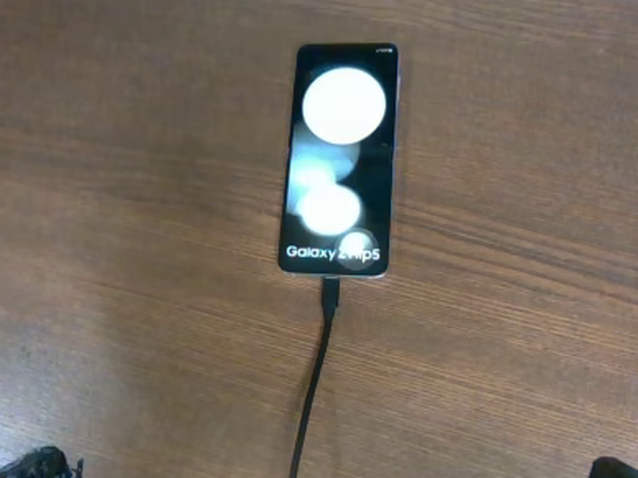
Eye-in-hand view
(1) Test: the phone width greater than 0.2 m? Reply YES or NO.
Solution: NO
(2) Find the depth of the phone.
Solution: 0.343 m
